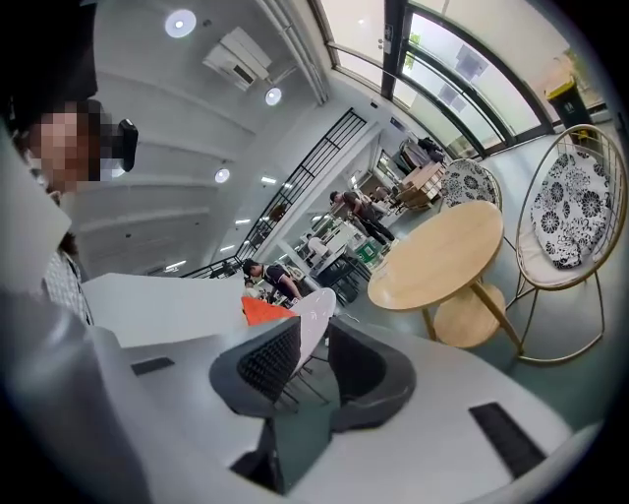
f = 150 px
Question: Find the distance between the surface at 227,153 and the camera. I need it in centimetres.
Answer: 375.4 cm.

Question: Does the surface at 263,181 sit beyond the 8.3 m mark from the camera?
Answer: No.

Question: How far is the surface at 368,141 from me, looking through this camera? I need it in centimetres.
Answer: 357.6 cm.

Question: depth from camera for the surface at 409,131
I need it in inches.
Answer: 98.3 in.

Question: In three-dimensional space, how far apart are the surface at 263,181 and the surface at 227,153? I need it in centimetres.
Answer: 153.3 cm.

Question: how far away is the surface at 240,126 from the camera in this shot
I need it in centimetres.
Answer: 334.9 cm.

